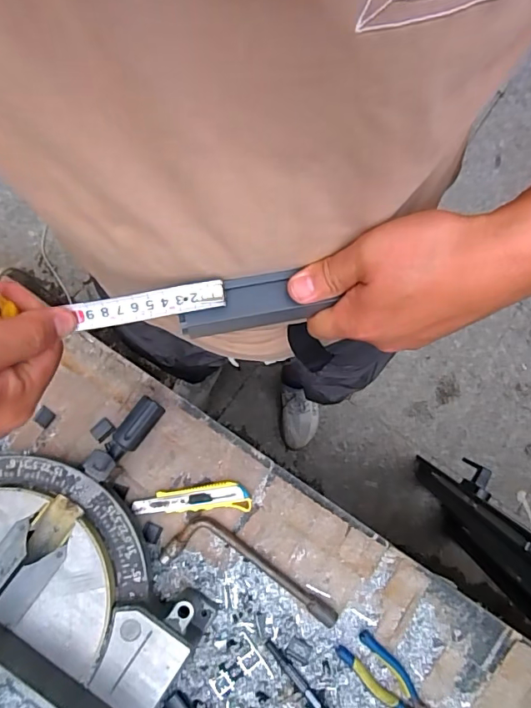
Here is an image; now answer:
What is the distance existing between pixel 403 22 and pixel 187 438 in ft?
2.002

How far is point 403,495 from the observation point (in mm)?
1349

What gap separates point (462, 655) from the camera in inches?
25.59

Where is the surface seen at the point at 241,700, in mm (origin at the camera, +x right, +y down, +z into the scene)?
(-33, 478, 640)

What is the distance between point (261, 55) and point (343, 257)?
132 millimetres

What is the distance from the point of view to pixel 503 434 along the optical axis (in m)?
1.393

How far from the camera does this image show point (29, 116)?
245mm

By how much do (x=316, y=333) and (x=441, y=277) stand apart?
107 mm

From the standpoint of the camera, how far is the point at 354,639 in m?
0.655

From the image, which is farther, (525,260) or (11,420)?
(11,420)

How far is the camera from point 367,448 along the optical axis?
1.391m

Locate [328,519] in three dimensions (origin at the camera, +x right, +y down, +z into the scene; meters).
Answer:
(0.093, 0.241, 0.682)

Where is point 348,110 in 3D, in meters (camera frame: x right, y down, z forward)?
(0.039, -0.112, 0.222)

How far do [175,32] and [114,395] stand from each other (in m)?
0.597

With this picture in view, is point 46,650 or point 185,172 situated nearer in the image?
point 185,172

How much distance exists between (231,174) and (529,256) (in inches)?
6.70

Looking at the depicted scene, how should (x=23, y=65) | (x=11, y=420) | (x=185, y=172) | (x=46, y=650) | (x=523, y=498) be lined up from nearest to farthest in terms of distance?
(x=23, y=65)
(x=185, y=172)
(x=11, y=420)
(x=46, y=650)
(x=523, y=498)

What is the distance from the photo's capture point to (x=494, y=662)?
2.117 feet

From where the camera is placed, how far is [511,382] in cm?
143.5

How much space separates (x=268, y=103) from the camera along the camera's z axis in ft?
0.731

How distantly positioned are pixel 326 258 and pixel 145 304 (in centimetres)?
12.4

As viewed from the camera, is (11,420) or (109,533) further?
(109,533)

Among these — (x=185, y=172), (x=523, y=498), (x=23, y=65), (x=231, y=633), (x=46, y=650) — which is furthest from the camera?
(x=523, y=498)
